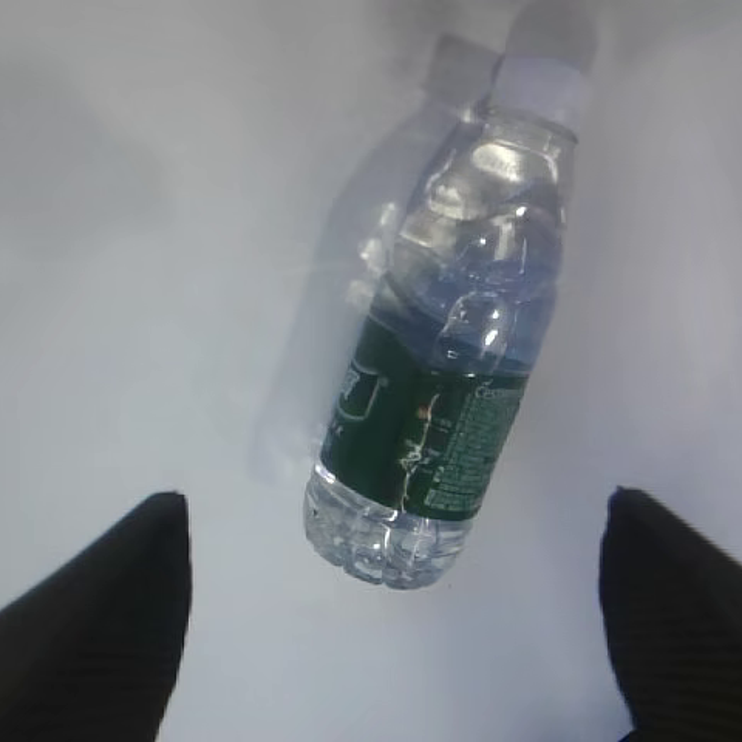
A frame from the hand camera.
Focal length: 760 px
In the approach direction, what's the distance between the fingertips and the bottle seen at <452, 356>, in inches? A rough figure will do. 5 in forward.
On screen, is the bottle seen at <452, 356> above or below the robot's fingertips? The bottle seen at <452, 356> appears above the robot's fingertips in the picture.
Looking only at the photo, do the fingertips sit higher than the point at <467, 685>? Yes.
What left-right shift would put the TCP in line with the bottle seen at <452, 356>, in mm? Probably 19 mm right.
